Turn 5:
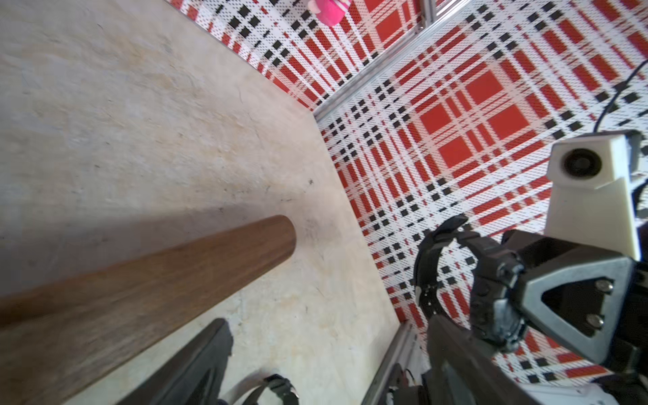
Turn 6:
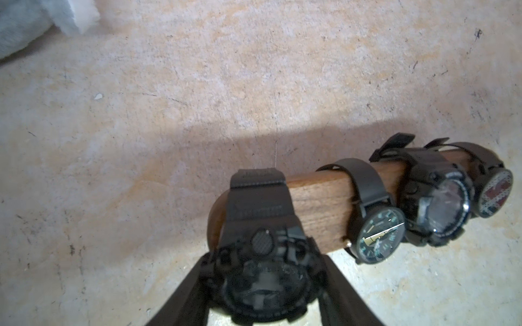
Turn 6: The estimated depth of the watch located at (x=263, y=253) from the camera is 2.6 in.
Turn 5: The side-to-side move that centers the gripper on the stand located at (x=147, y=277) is 4.0 in left.
